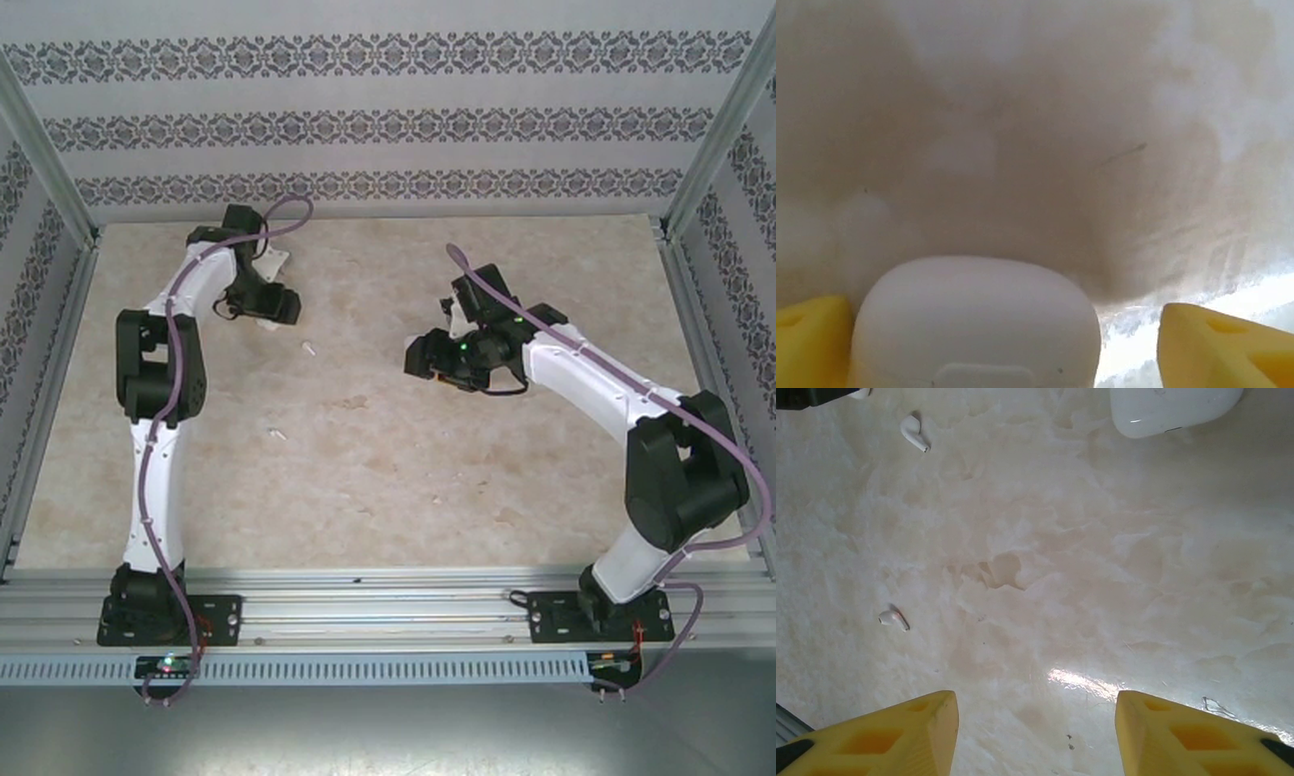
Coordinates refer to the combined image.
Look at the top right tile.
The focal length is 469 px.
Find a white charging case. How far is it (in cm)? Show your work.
Location: (973, 335)
Edge pixels: (852, 346), (1101, 346)
Size in the image = 1101 - 852 = 249 px
Physical size ≈ 4.2 cm
Distance from the camera = focal length · physical size / size in the image = 469 · 4.2 / 249 = 7.9 cm
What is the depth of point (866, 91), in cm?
8.5
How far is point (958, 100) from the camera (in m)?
0.09
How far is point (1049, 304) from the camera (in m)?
0.08
